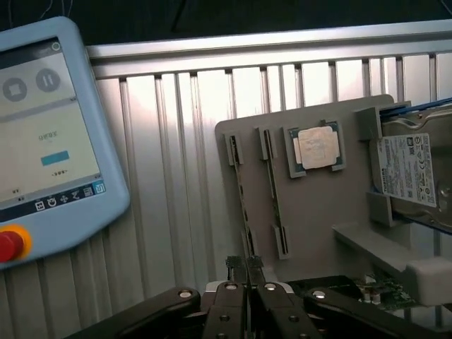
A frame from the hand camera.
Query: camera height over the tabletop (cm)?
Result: 32.2 centimetres
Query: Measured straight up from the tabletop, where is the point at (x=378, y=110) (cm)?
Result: 4.6 centimetres
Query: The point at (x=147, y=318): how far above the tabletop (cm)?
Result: 24.0 centimetres
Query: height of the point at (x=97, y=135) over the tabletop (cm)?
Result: 3.3 centimetres
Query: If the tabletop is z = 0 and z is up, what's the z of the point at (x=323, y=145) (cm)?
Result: 2.2 centimetres
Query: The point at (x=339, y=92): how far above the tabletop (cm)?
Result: 0.0 centimetres
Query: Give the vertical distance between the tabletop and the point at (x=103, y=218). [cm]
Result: 3.5 centimetres
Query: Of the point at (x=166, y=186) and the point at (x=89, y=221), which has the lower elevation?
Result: the point at (x=166, y=186)
